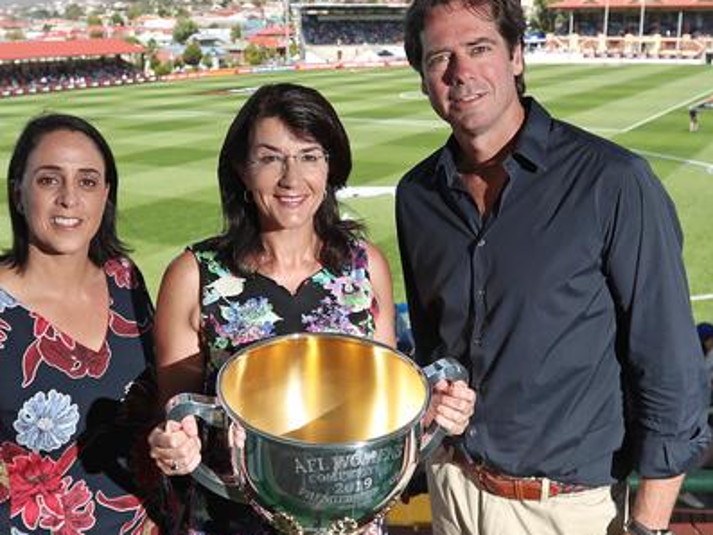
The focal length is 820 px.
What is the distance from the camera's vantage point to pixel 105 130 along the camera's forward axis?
92.7 ft

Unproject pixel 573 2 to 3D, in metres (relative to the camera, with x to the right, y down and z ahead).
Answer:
(19.64, -24.06, 76.14)

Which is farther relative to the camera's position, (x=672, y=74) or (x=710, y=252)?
(x=672, y=74)

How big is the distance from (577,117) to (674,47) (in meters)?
47.8

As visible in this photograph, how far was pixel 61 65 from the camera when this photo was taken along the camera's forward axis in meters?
60.3

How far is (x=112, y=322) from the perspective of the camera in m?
2.08

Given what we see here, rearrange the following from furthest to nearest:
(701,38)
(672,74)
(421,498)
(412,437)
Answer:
(701,38), (672,74), (421,498), (412,437)

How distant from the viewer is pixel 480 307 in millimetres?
2050

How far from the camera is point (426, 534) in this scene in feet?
8.37

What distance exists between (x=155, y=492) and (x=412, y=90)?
38409 mm

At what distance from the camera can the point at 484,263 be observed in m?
2.04

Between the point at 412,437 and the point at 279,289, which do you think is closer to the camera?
the point at 412,437

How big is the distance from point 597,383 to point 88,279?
1.31 m

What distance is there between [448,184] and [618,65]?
5383cm

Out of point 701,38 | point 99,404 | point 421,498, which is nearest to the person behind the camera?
point 99,404

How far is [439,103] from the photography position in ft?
6.73

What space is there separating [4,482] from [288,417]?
70 centimetres

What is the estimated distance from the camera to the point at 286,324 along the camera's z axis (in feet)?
6.95

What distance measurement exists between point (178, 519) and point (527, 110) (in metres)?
1.41

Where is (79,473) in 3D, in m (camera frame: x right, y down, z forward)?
(-0.67, 0.50, 1.95)

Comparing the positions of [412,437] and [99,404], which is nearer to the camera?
[412,437]

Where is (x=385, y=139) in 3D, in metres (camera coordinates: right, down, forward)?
(0.84, -3.81, 24.54)

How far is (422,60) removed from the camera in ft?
6.94
